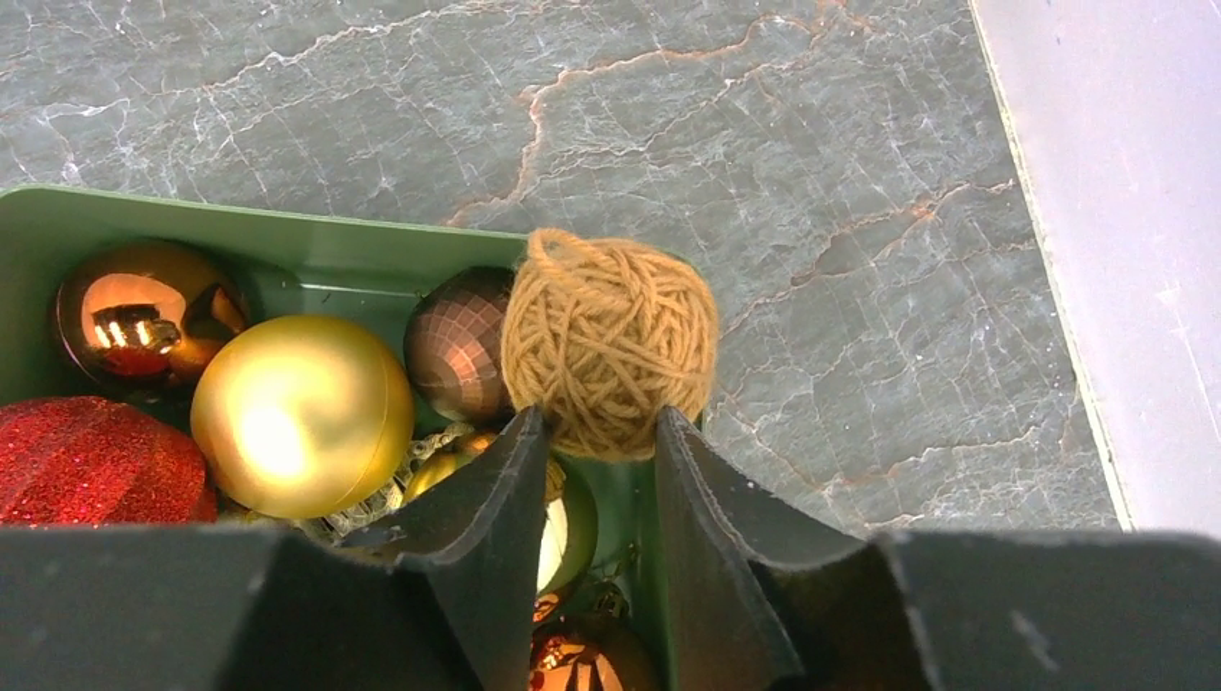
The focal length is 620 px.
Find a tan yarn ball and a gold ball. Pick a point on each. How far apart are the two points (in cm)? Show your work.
Tan yarn ball: at (611, 339), depth ~ 13.8 cm
Gold ball: at (301, 415), depth ~ 15.7 cm
Difference across the image ~ 8.1 cm
Depth difference = 15.7 - 13.8 = 1.9 cm
Total distance = sqrt(difference across the image**2 + depth difference**2) = sqrt(8.1**2 + 1.9**2) = 8.3 cm
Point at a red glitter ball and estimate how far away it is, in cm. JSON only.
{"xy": [88, 461], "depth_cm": 13.1}
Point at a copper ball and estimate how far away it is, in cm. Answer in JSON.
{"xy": [136, 308], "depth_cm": 16.3}
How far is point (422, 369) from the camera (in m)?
0.179
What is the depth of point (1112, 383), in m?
0.291
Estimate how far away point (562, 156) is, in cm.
23.8
